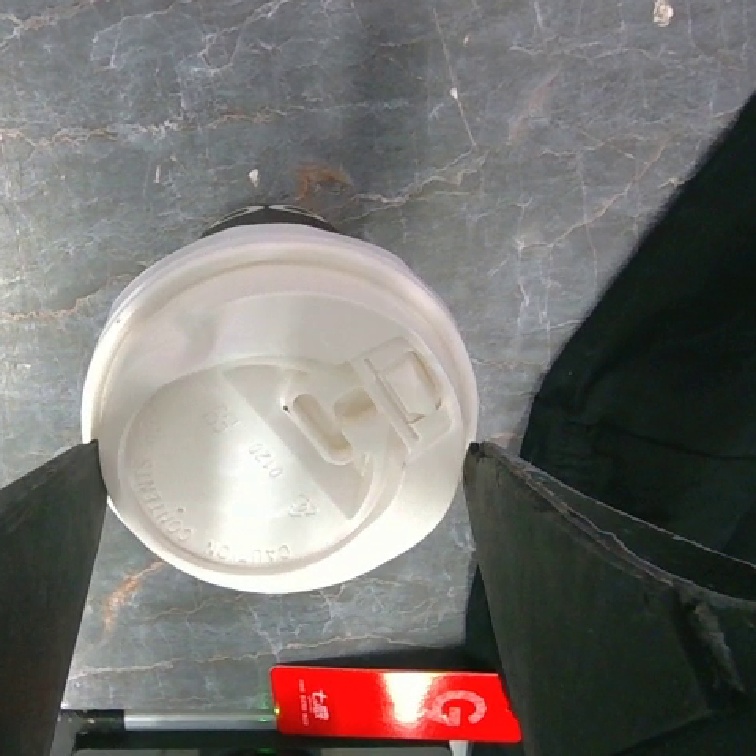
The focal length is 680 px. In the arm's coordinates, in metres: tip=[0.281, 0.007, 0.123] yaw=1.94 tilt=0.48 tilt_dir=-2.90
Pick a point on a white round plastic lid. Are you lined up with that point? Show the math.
White round plastic lid: at (277, 402)
Where the gripper would land: (284, 456)
Error right in the image ≈ -0.002 m
Error up in the image ≈ 0.017 m
Image right, in the arm's axes = (cos(yaw), sin(yaw)) = (cos(1.94), sin(1.94)) = (-0.361, 0.933)
Image up, in the arm's axes = (-sin(yaw), cos(yaw)) = (-0.933, -0.361)
Move = error right * image right + error up * image up = -0.002 * (-0.361, 0.933) + 0.017 * (-0.933, -0.361) = (-0.015, -0.008) m
New position = tip + move = (0.281, 0.007) + (-0.015, -0.008) = (0.266, -0.001) m
Length of the move = sqrt((-0.015)^2 + (-0.008)^2) = 0.017 m
Lined up (within 0.02 m)? 0.017 < 0.02, so yes
